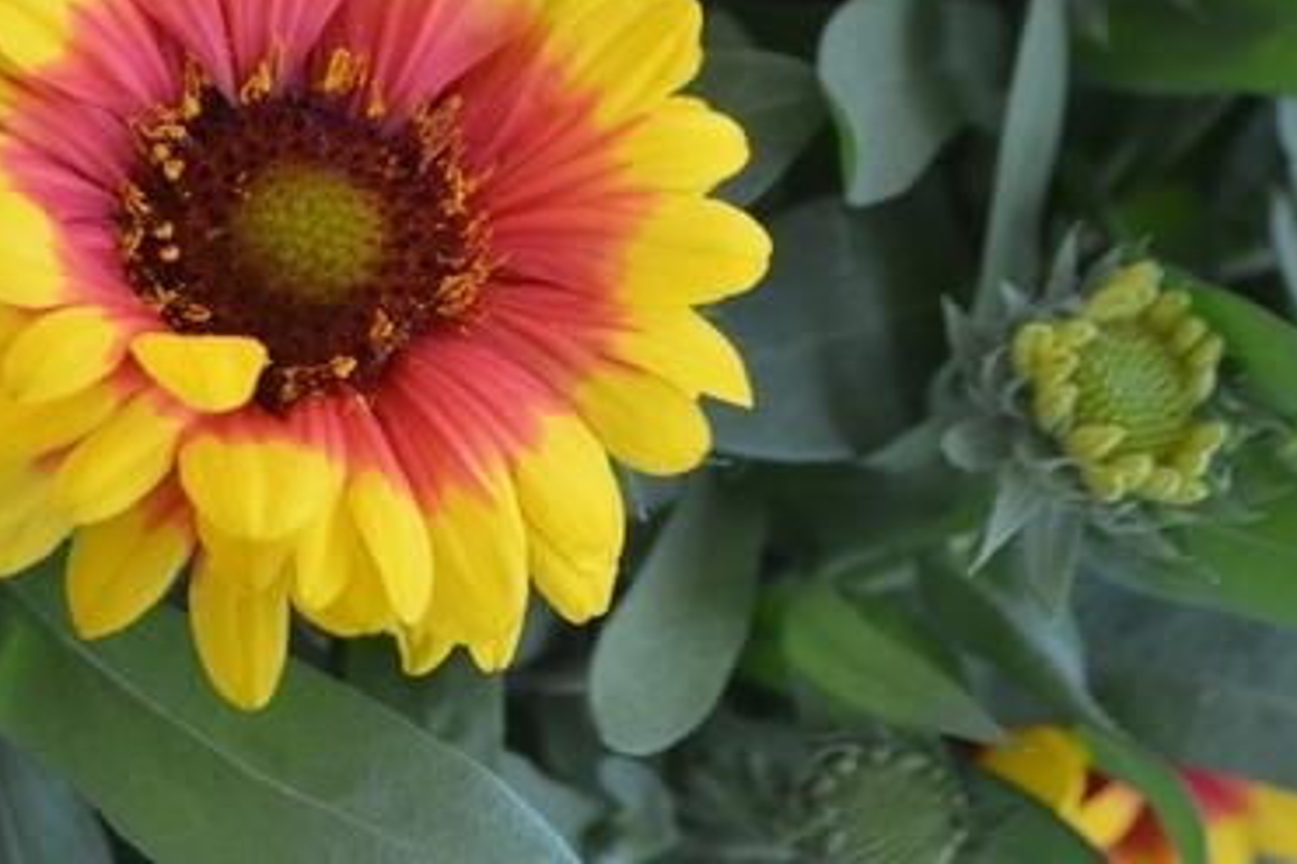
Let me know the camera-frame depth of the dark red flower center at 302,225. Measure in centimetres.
36.8cm
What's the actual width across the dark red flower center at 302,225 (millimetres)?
31mm
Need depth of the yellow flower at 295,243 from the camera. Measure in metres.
0.367m
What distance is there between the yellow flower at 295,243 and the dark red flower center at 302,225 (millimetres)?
2mm
